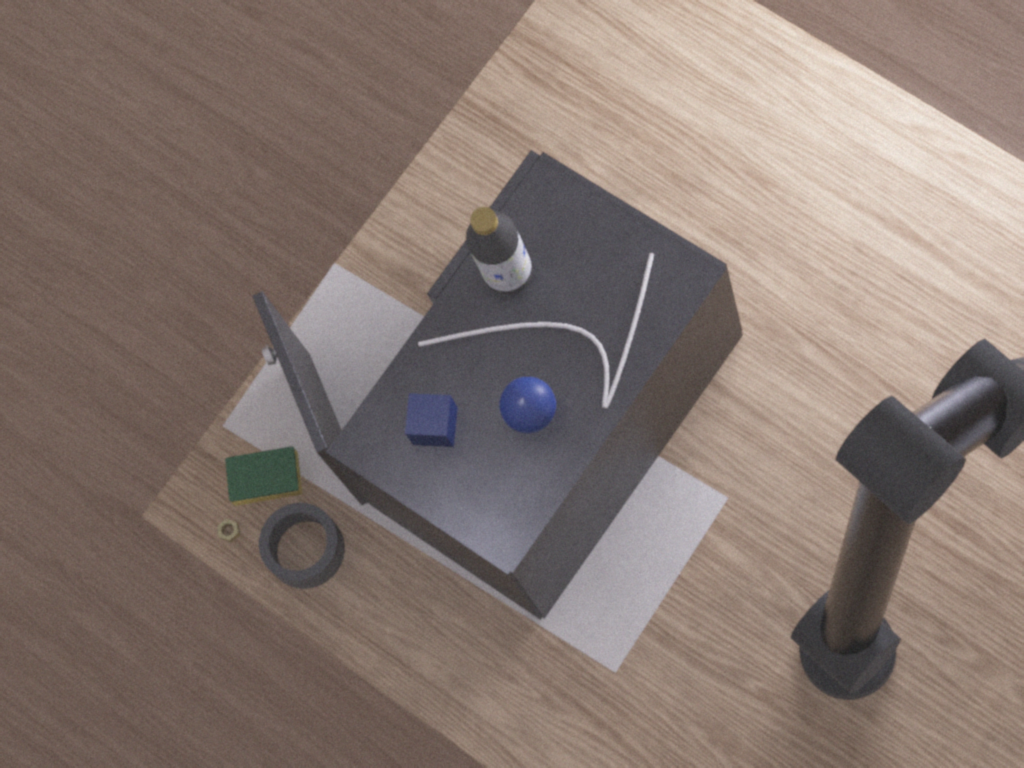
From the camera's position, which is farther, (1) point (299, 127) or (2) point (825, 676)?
(1) point (299, 127)

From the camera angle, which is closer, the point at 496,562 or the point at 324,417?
the point at 496,562

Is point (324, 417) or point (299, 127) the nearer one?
point (324, 417)

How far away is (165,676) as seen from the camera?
4.036 m

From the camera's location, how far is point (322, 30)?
14.156 ft

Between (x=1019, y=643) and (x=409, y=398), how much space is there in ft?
2.654

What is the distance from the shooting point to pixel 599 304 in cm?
316.7

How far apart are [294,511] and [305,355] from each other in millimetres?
204

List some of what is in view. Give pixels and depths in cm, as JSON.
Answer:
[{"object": "bottle", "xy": [498, 251], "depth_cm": 306.0}]

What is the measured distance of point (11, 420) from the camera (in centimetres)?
420.0

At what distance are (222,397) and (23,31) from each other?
2.454ft

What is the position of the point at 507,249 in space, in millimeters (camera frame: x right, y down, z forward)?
(-5, -156, 3065)

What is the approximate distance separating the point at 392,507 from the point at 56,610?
103.0 cm

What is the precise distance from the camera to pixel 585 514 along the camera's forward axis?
3224 millimetres

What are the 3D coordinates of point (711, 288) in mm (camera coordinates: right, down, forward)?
(238, -114, 3151)

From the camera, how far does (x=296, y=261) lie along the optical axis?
4203mm

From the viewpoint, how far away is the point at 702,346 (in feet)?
10.691

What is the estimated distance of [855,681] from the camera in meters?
3.130
